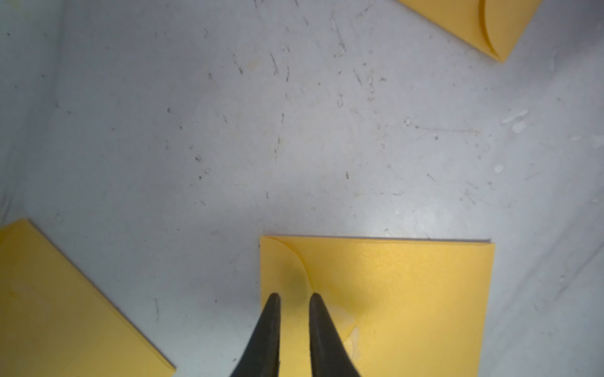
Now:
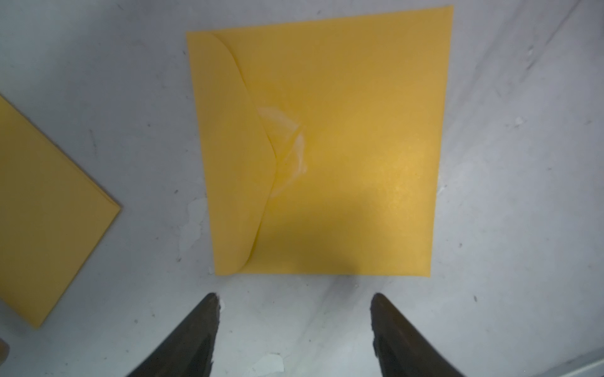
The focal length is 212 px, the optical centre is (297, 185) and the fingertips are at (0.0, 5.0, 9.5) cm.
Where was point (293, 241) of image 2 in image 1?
out of view
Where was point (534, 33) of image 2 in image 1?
[565, 266]
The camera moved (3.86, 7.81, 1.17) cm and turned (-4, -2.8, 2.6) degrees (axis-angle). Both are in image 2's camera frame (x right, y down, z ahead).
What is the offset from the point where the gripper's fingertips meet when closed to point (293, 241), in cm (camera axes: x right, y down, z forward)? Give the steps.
Match in image 1: out of view, so can't triangulate
Depth by eye ≈ 10.8 cm
Right of the camera ≈ -0.2 cm
Down from the camera ≈ 2.6 cm
From the fingertips = (right, down, depth) − fingertips = (-0.2, 2.6, 10.8) − (0.0, 5.0, 9.5) = (-0.2, -2.4, 1.3) cm
Between the fingers? no
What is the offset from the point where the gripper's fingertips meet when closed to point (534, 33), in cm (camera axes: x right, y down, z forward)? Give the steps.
Match in image 1: (565, 266)
Lens distortion: small
Without the rotation = (565, 266) rotated by (4, 2.8, -2.6) degrees = (590, 241)
Parallax in y = 241 − 33 = 208 px
Pixels from centre = 241 − 185 = 56 px
Depth = (focal length × move down − pixels from centre × move ahead) ÷ parallax = (212 × 7.81 − 56 × 1.17) ÷ 208 = (1655.72 − 65.52) ÷ 208 = 1590.2 ÷ 208 = 7.6 cm
Right of the camera ≈ 8.6 cm
Down from the camera ≈ -5.2 cm
From the fingertips = (right, down, depth) − fingertips = (8.6, -5.2, 7.6) − (0.0, 5.0, 9.5) = (8.6, -10.2, -1.9) cm
Between the fingers? no
